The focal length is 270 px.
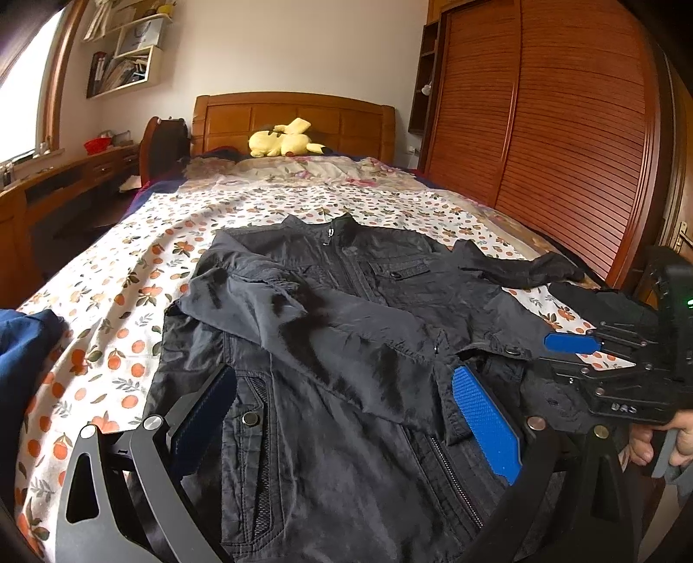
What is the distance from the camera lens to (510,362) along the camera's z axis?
0.832ft

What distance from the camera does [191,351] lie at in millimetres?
262

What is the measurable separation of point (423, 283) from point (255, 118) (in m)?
1.723

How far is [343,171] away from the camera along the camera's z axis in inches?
55.44

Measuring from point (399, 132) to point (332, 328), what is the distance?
2.121 m

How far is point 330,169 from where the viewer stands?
1.399 m

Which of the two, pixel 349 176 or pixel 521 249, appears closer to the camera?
pixel 521 249

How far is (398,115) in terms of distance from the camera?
179.0 centimetres

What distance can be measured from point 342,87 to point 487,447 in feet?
7.160

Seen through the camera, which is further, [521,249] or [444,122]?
[444,122]

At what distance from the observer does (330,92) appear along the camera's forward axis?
62.02 inches

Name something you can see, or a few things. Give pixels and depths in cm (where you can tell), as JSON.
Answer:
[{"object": "blue garment", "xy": [26, 347]}, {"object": "headboard", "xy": [292, 113], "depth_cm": 153.3}, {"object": "floral bedspread", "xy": [108, 303]}, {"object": "black jacket", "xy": [329, 329], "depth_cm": 29.4}]

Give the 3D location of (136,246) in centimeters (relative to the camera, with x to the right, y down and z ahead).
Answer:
(-48.4, -10.4, 47.2)

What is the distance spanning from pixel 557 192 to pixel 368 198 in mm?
772

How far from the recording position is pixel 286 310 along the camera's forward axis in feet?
0.972

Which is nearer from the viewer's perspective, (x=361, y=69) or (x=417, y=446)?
(x=417, y=446)

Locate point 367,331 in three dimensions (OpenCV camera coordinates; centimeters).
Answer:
(2.6, 4.7, 30.9)

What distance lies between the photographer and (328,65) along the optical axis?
144.3cm
